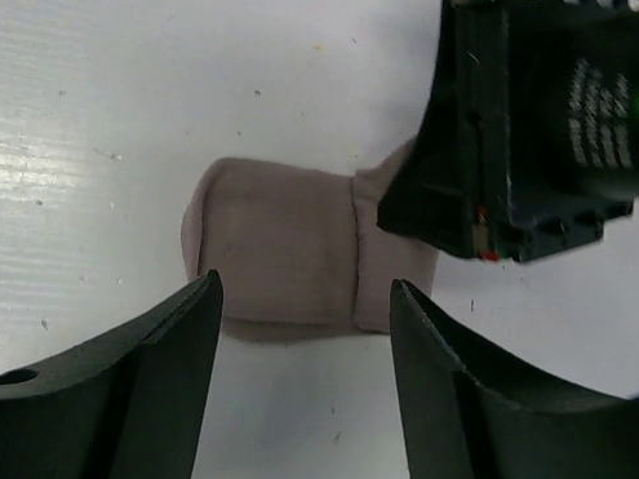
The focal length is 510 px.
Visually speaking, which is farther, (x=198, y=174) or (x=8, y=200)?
(x=198, y=174)

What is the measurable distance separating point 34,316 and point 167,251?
6.0cm

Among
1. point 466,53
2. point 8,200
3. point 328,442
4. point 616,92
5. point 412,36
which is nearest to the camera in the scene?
point 616,92

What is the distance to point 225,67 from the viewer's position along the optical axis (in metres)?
0.246

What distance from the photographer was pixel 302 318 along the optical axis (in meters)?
0.251

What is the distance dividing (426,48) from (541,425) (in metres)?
0.281

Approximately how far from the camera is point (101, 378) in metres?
0.075

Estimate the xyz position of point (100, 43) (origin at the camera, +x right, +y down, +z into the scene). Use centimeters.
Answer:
(-9.8, -8.8, 22.4)

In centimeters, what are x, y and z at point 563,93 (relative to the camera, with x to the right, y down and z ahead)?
(7.1, -4.3, 14.5)

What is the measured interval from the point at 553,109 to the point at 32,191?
202 mm

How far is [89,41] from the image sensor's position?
0.222m

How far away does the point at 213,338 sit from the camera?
0.464 feet

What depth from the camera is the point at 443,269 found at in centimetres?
29.1

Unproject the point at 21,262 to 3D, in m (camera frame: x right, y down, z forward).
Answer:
(-0.124, 0.010, 0.210)

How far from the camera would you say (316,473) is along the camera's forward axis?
0.845 feet

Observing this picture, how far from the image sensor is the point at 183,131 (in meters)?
0.237

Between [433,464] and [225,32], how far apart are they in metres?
0.221

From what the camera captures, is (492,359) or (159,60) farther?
(159,60)

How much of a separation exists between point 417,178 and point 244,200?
0.083 metres

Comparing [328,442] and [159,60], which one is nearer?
[159,60]

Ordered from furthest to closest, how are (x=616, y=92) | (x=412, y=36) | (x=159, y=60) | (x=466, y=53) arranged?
(x=412, y=36) > (x=159, y=60) > (x=466, y=53) > (x=616, y=92)

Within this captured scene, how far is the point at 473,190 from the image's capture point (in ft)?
0.569
